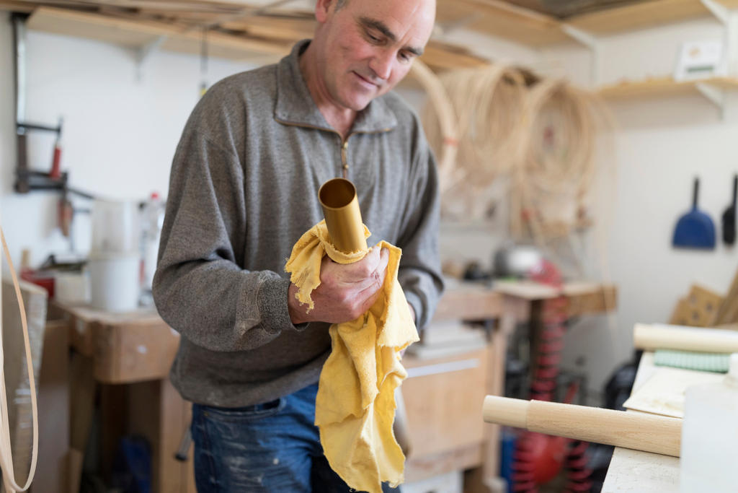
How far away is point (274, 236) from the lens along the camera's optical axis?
1014 millimetres

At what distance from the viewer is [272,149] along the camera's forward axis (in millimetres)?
1004

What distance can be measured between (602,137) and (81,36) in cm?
256

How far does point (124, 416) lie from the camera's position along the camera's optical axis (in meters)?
2.13

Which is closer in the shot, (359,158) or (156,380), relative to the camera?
(359,158)

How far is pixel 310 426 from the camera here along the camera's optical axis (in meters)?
1.05

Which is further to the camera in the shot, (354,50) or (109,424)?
(109,424)

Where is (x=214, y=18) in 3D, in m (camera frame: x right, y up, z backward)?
(-0.49, 0.73, -1.92)

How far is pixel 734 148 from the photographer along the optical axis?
2.74 meters

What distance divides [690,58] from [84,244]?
8.79 ft

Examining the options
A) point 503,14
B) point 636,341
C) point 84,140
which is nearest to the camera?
point 636,341

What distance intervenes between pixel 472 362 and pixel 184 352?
5.04ft

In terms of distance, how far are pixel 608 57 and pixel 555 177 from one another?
0.78 meters

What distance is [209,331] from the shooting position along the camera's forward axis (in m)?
0.88

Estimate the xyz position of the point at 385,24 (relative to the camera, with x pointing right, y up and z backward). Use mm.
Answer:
(25, 342, -929)

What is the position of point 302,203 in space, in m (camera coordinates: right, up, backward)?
(-0.11, 0.07, -1.03)

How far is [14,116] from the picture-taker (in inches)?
73.5

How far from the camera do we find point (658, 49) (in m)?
2.95

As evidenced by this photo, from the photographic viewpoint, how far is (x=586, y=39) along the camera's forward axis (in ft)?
10.4

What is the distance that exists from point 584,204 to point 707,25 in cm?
103

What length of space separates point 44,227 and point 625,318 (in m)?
2.71

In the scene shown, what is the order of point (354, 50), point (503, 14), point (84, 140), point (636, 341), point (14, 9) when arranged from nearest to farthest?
1. point (354, 50)
2. point (636, 341)
3. point (14, 9)
4. point (84, 140)
5. point (503, 14)

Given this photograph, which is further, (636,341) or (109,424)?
(109,424)
